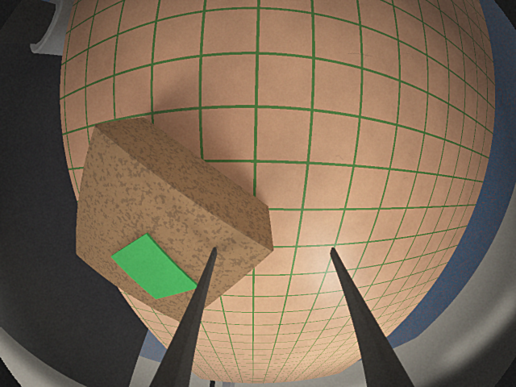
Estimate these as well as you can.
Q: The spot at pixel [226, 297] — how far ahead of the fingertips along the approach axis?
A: 62 mm.
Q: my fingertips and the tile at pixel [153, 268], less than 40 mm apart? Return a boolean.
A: False
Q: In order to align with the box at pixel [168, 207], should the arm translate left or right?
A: Left.
